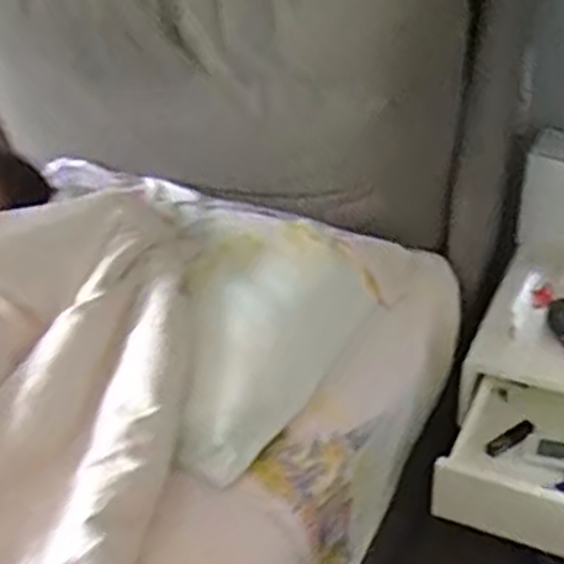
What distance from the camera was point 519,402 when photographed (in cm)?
128.0

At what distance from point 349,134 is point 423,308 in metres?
0.266

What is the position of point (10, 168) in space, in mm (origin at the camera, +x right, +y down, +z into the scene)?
(-386, -161, 1207)

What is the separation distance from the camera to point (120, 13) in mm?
1310

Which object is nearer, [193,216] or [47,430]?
[47,430]

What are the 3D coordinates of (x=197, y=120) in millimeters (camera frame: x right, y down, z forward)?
(-127, -240, 1286)

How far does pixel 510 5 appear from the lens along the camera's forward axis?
1.159m

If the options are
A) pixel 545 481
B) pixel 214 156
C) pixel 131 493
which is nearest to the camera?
pixel 131 493

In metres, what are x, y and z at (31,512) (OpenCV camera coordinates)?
(-0.289, 0.265, 0.948)

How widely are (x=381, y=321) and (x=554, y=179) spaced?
1.154 ft

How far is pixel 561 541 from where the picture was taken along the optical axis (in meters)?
1.058

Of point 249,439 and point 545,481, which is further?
point 545,481

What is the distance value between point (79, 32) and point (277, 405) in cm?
67.2

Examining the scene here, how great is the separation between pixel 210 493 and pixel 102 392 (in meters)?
0.189

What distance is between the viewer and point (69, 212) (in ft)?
3.719

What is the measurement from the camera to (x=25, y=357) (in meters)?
1.093

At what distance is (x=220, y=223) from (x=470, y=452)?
0.480 m

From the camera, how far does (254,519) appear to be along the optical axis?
37.40 inches

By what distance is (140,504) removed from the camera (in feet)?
3.049

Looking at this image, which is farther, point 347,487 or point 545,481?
point 545,481

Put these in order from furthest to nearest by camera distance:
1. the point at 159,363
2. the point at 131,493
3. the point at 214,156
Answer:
the point at 214,156 > the point at 159,363 > the point at 131,493

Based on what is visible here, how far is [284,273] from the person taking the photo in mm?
1160

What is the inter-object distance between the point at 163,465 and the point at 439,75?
643mm
